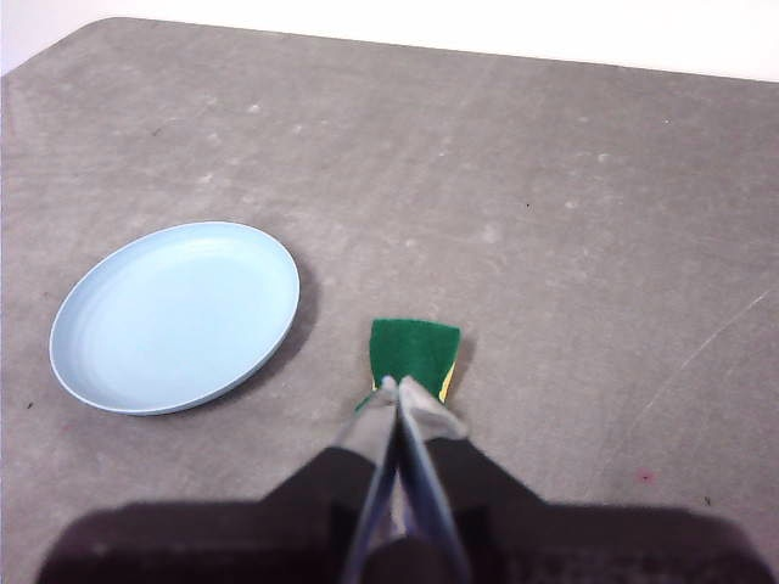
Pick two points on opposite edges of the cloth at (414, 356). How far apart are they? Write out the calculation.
Actual size ~ 6.3 cm
Edge pixels: (369, 347), (454, 365)
Size in the image = sqrt((454 - 369)**2 + (365 - 347)**2) = 87 px
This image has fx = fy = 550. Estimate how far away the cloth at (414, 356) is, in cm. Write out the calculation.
Distance = focal length * actual size / size in the image = 550 * 6.3 / 87 = 39.8 cm
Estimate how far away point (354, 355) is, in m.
0.438
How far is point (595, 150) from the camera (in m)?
0.585
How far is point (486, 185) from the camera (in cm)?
56.2
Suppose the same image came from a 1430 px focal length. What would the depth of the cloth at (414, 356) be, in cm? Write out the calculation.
Distance = focal length * actual size / size in the image = 1430 * 6.3 / 87 = 103.6 cm
